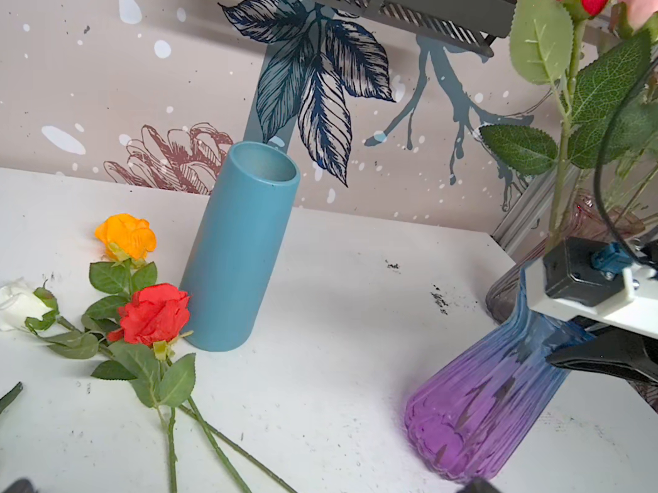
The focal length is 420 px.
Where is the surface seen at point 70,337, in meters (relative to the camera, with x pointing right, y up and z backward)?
(-0.262, -0.086, -0.386)

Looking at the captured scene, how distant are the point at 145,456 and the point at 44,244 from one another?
0.970ft

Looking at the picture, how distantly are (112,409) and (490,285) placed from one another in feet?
2.301

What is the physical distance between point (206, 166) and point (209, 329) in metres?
0.345

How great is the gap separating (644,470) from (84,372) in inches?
27.90

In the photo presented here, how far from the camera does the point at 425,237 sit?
0.916 m

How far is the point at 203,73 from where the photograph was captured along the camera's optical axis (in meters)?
0.621

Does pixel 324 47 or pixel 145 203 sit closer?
pixel 145 203

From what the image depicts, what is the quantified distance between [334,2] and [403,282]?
42.8 centimetres

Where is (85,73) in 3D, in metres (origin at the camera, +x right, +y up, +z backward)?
(-0.346, 0.231, -0.551)

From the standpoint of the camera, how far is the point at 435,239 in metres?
0.921

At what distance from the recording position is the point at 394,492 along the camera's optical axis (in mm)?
446

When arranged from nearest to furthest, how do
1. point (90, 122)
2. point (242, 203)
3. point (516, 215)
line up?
point (242, 203) < point (90, 122) < point (516, 215)

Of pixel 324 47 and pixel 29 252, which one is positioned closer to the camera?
pixel 29 252

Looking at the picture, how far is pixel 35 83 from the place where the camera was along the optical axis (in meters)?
0.529

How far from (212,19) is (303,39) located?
141 mm

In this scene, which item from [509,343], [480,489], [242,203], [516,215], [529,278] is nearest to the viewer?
[480,489]

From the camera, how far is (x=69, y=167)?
1.998ft

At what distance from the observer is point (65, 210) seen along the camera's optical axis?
545 mm

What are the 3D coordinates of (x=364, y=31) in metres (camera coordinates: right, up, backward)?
(0.048, 0.312, -0.689)

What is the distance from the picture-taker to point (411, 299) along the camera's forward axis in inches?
28.48

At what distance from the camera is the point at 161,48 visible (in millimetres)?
577
